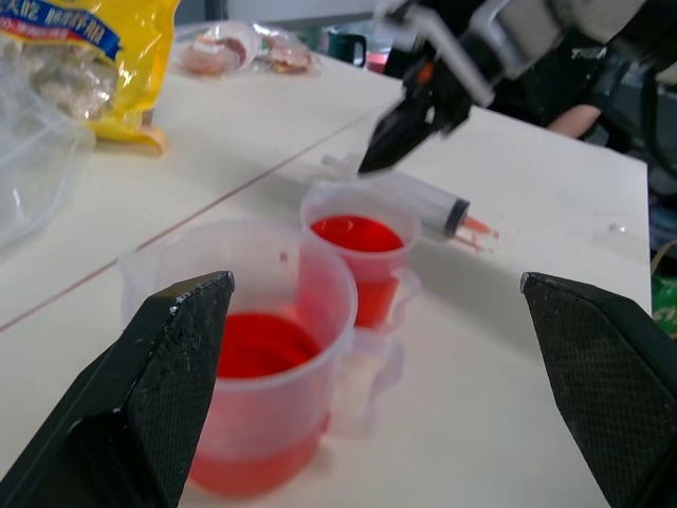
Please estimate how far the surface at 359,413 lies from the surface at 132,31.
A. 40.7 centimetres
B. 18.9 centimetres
A. 40.7 centimetres
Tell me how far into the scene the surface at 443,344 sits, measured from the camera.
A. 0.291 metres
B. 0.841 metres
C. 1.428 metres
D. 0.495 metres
A. 0.291 metres
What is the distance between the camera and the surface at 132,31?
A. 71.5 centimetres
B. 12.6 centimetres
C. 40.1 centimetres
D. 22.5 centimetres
C. 40.1 centimetres
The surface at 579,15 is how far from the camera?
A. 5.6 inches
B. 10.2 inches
B. 10.2 inches
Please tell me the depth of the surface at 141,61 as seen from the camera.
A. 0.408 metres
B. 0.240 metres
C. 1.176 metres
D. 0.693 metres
A. 0.408 metres
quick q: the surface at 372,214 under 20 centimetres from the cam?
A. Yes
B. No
B. No
